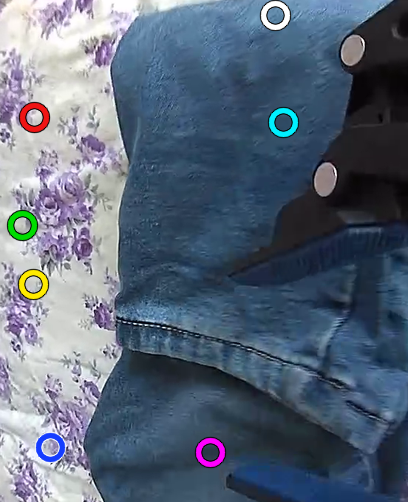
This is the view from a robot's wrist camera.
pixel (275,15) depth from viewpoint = 15.3 cm
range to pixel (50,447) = 32.3 cm
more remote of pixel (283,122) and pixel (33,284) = pixel (33,284)
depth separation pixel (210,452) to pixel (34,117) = 5.1 cm
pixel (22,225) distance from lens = 30.0 cm
